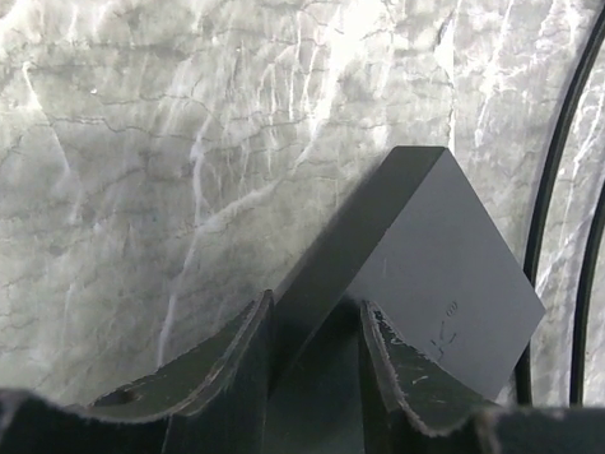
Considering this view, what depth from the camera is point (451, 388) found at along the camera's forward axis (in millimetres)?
80

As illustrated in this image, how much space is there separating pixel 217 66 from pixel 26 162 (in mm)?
60

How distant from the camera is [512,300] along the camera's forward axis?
7.51 inches

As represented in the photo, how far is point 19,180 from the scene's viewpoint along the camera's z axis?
13.4 centimetres

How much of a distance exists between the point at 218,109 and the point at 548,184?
0.162 meters

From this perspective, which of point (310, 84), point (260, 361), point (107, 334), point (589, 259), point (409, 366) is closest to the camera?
point (409, 366)

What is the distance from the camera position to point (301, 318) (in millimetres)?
149

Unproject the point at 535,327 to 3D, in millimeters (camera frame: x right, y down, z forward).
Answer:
(99, 42, 203)

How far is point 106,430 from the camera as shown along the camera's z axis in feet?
0.147

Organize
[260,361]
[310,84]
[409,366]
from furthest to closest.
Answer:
[310,84]
[260,361]
[409,366]

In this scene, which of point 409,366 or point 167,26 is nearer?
point 409,366

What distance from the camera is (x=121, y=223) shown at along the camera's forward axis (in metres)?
0.146

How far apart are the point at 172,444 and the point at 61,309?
0.093 metres

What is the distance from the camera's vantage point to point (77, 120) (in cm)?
13.9

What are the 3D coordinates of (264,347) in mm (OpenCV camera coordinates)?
(-10, 32, 130)

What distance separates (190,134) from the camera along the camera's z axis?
154mm

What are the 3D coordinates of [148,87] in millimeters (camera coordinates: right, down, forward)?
(-44, -40, 147)

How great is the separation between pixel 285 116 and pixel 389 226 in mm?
52

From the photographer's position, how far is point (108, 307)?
0.479ft

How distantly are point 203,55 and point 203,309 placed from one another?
0.078 m

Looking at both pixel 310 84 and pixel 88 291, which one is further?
pixel 310 84

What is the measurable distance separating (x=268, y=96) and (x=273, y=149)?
0.017m

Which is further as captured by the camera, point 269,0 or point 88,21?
point 269,0
